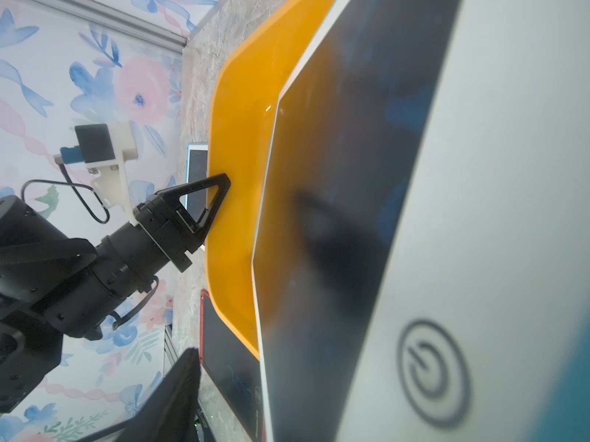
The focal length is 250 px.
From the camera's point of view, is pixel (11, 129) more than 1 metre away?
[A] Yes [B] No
[B] No

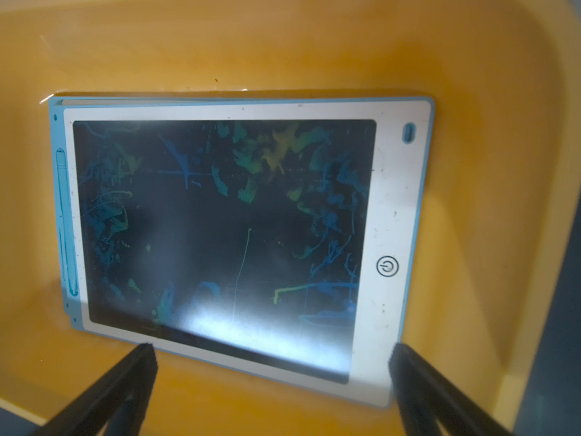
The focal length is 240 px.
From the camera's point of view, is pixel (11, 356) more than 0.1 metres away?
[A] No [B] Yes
[B] Yes

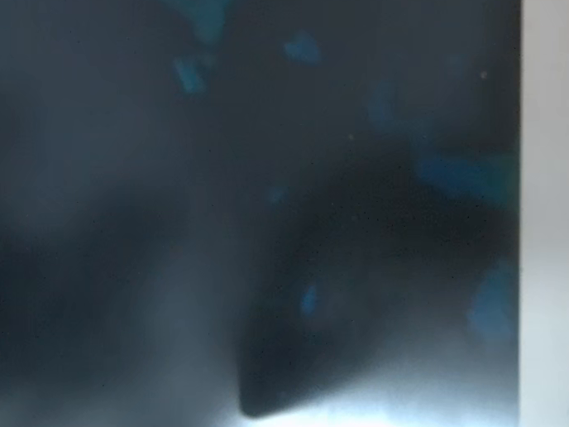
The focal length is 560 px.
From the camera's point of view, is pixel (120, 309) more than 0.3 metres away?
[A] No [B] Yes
[A] No

